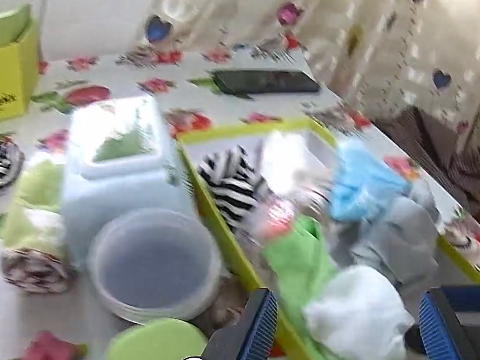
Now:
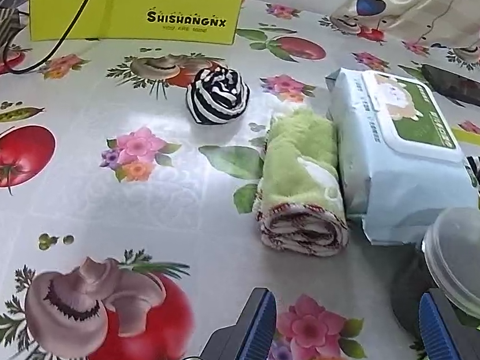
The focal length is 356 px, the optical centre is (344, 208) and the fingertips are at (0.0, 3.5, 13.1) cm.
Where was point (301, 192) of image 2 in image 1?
[21, 239]
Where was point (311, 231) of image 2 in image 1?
[37, 271]
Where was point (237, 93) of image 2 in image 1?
[9, 163]
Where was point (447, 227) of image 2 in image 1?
[114, 237]
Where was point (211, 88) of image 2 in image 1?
out of view
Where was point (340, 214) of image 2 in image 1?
[55, 251]
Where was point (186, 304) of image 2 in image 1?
out of view
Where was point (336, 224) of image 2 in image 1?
[49, 260]
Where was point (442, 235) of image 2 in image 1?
[109, 247]
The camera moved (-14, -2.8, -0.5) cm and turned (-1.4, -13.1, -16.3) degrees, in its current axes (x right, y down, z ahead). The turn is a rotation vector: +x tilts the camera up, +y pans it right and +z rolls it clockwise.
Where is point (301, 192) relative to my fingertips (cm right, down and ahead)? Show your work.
Same point in image 1: (21, 239)
Lens distortion: too large to triangulate
Estimated depth: about 20.4 cm
Right of the camera = (x - centre x) * depth / focal length = (301 - 344) * 20.4 / 356 = -2.5 cm
Down from the camera = (y - centre y) * depth / focal length = (192 - 208) * 20.4 / 356 = -0.9 cm
Offset = (right, down, depth) - fingertips = (-2.5, -0.9, 20.4) - (0.0, 3.5, 13.1) = (-2.5, -4.4, 7.3) cm
If I closed now, would that point be between the fingertips? no
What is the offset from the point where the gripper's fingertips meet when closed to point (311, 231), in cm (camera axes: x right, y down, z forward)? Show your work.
Same point in image 1: (37, 271)
Lens distortion: too large to triangulate
Estimated depth: about 21.0 cm
Right of the camera = (x - centre x) * depth / focal length = (311 - 344) * 21.0 / 356 = -1.9 cm
Down from the camera = (y - centre y) * depth / focal length = (231 - 208) * 21.0 / 356 = 1.4 cm
Offset = (right, down, depth) - fingertips = (-1.9, 1.4, 21.0) - (0.0, 3.5, 13.1) = (-1.9, -2.1, 7.9) cm
If I closed now, would that point be between the fingertips? no
